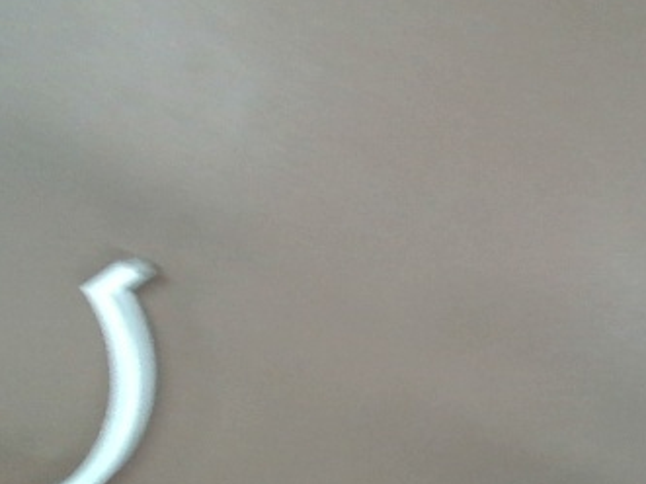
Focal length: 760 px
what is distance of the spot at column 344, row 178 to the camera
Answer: around 40.8 cm
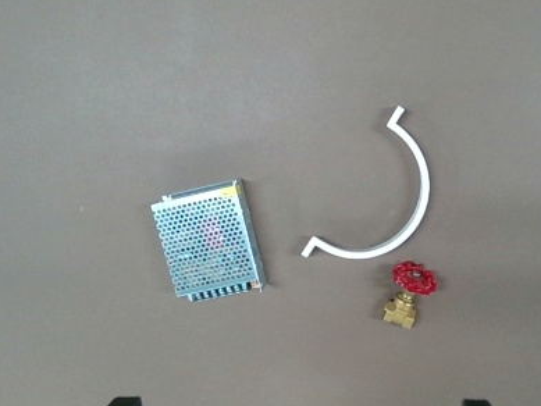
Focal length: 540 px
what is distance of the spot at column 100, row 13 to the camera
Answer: around 64.4 cm
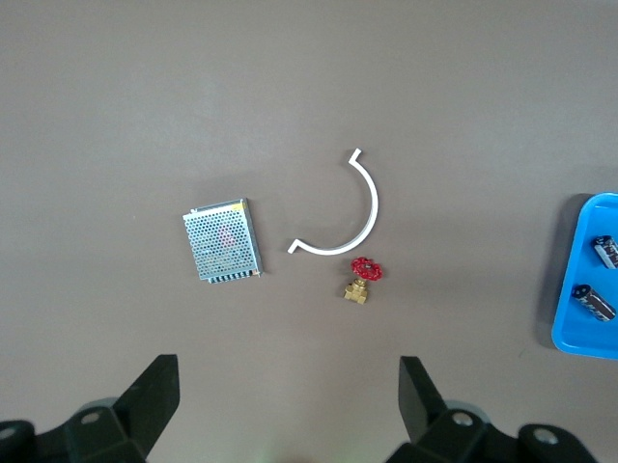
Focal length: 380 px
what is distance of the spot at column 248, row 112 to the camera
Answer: around 59.9 cm
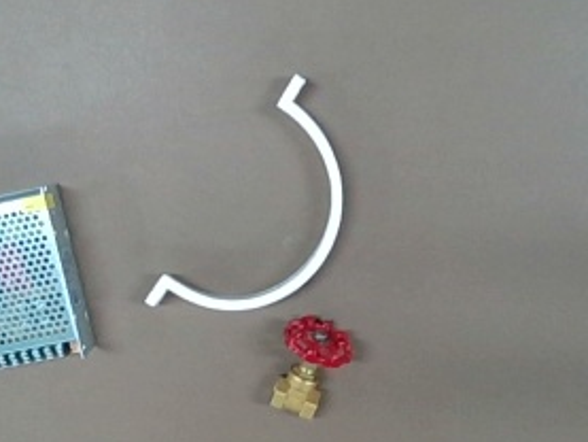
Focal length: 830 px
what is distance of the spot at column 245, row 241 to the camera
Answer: around 62.0 cm
